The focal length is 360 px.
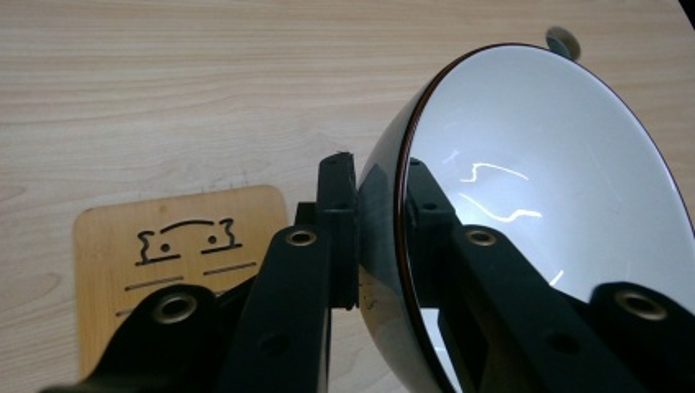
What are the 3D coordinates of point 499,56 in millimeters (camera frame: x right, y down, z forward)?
(57, -52, 132)

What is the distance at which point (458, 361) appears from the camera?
0.07m

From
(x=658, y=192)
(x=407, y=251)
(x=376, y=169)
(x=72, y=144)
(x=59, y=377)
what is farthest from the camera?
(x=72, y=144)

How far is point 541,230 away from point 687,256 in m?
0.05

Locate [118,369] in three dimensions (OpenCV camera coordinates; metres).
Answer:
(-0.032, 0.025, 0.050)

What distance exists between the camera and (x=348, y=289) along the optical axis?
86 mm

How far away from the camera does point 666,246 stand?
0.15 metres

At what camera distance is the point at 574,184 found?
0.17m

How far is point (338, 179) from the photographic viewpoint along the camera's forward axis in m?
0.10

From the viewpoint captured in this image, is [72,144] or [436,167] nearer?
[436,167]

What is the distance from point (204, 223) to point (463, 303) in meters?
0.22

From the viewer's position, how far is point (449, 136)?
161 mm

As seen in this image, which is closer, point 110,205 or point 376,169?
point 376,169

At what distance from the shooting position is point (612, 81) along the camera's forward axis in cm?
41.5

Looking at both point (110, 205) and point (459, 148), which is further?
point (110, 205)

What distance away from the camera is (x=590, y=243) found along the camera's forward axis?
0.17m

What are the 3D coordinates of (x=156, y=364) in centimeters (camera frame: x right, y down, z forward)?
(-2.7, 2.5, 5.1)

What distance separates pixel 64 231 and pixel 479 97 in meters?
0.26

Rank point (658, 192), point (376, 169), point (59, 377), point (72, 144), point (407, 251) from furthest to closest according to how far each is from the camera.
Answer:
point (72, 144), point (59, 377), point (658, 192), point (376, 169), point (407, 251)

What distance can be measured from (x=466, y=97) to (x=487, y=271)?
0.334 feet

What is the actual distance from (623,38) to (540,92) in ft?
1.40

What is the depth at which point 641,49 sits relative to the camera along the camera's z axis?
0.45m

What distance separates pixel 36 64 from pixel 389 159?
29.6 centimetres
